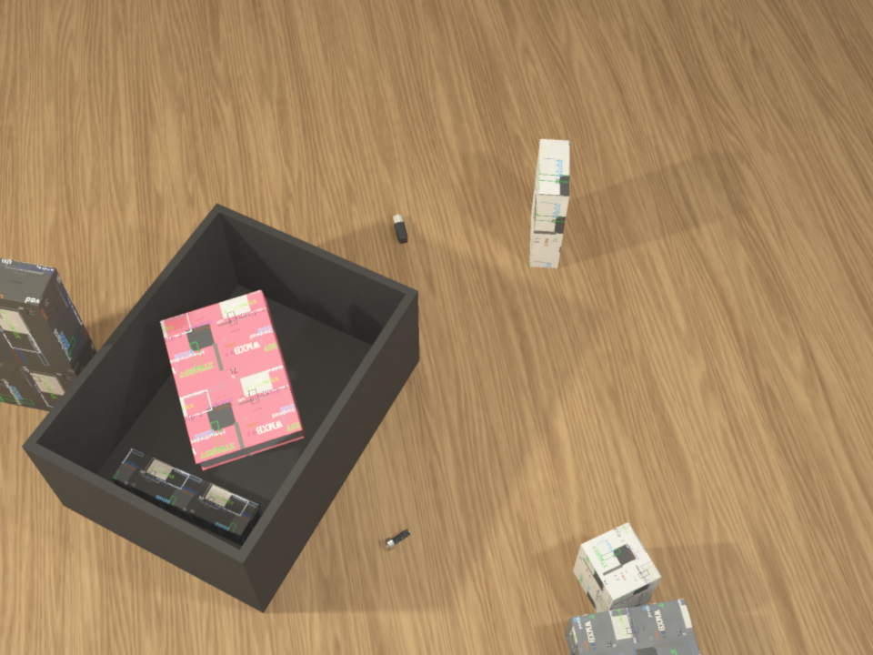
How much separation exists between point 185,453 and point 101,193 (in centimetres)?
47.3

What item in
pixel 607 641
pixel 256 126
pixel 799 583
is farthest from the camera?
pixel 256 126

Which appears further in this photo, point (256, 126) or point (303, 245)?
point (256, 126)

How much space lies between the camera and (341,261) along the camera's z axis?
4.604 ft

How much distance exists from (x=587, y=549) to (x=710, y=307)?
0.46 meters

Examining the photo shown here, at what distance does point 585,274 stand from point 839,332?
36.3 cm

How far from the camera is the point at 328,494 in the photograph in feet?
4.54

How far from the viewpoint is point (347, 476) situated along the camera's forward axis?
1.43 metres

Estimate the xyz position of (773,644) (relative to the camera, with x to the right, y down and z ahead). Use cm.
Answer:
(40.0, 37.7, 131.5)

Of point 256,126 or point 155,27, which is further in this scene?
point 155,27

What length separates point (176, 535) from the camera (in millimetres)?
1236

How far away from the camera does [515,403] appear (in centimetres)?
148.8

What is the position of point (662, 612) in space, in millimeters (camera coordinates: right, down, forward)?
(259, 327, 1268)

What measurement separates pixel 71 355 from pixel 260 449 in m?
0.26

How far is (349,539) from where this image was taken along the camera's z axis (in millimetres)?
1384

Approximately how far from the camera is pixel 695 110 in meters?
1.77

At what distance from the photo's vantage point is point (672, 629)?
1.26 meters

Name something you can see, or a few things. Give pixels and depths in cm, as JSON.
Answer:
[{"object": "bolt", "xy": [396, 539], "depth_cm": 137.2}, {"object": "plug", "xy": [400, 229], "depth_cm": 162.5}]
